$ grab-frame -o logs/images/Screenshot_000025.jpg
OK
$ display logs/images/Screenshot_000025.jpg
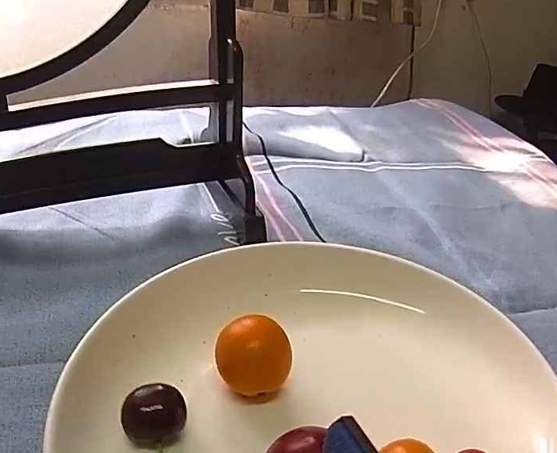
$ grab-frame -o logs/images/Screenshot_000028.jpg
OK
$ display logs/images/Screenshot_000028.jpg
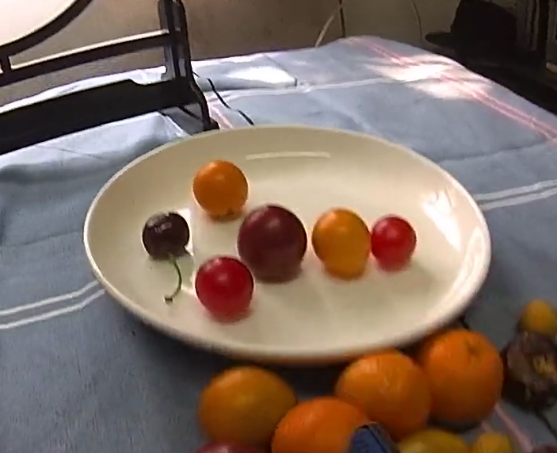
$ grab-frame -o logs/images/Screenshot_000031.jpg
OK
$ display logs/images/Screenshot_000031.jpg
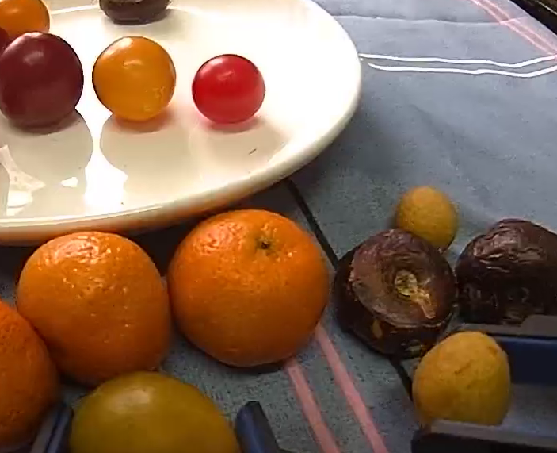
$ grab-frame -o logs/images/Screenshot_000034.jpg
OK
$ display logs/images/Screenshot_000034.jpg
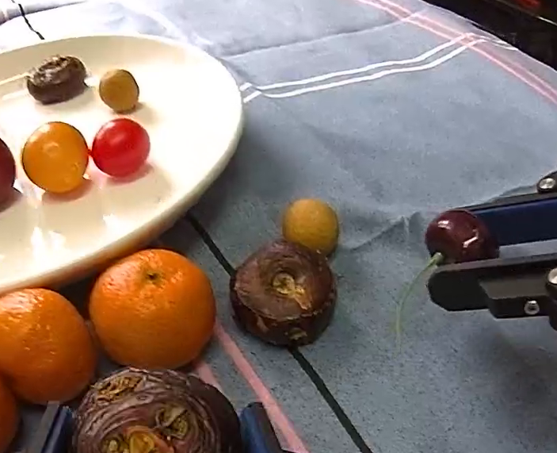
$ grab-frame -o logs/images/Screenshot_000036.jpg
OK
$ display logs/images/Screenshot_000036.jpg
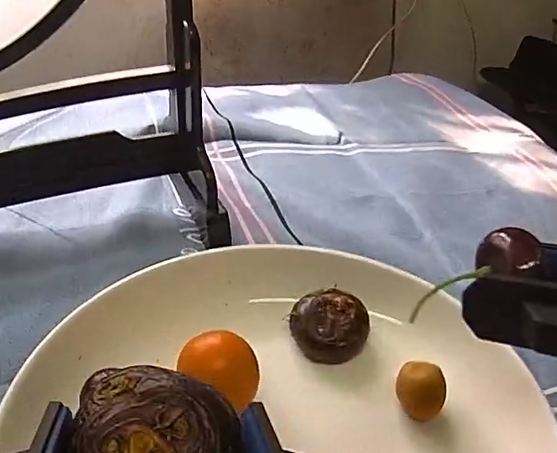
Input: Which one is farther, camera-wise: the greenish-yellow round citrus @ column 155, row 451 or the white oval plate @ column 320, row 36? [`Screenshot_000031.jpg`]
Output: The white oval plate is the more distant one.
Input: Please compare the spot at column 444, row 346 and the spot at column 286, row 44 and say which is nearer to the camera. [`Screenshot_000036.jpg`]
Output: The spot at column 444, row 346, it seems.
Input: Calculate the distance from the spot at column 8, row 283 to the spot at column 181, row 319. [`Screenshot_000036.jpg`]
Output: approx 5.1 in
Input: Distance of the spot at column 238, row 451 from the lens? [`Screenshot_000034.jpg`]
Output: It's about 3.9 in away.
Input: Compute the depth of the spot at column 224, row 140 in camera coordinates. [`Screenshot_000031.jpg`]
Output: Looks like 7.9 in.
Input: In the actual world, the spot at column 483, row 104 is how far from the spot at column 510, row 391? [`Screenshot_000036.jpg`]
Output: 19.6 in or so.
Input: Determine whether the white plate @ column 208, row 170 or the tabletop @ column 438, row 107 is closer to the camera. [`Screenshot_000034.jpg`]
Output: The white plate is nearer the lens.
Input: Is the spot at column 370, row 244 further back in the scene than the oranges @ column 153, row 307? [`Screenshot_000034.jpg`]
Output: Yes.
